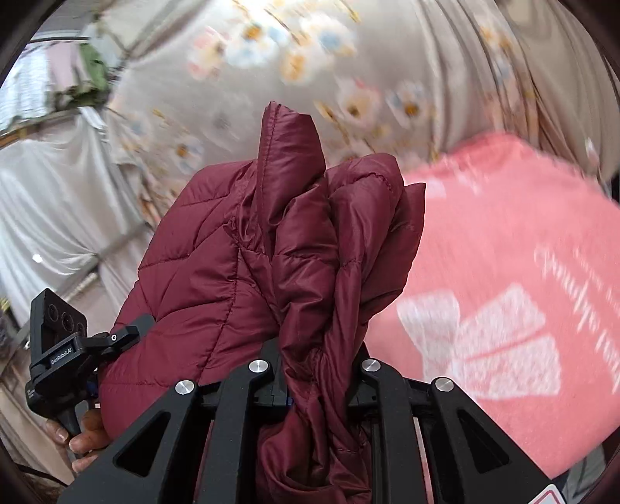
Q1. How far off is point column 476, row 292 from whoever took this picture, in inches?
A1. About 12.6 in.

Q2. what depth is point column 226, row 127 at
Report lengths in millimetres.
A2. About 722 mm.

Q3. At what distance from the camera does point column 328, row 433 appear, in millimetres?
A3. About 63 mm.

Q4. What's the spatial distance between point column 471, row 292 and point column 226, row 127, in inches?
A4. About 34.1 in.

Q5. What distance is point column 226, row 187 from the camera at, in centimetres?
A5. About 15.5 cm.

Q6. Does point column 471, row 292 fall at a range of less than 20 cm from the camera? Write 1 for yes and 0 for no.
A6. 0

